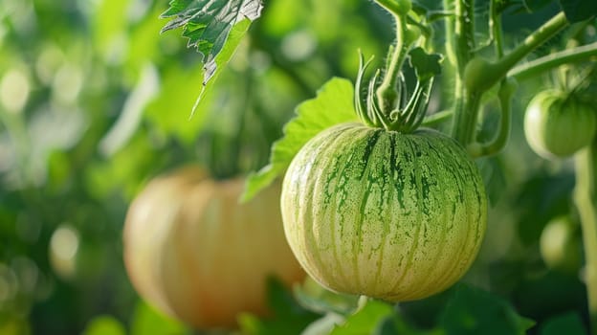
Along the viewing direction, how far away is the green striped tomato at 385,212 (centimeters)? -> 58.4 centimeters
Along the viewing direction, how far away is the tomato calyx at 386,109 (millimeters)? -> 619 millimeters
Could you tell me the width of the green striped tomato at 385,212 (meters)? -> 0.082 meters
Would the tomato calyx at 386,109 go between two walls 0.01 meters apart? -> nope
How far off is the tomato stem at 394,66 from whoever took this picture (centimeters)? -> 60.8 centimeters
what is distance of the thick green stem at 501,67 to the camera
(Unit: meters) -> 0.622 meters
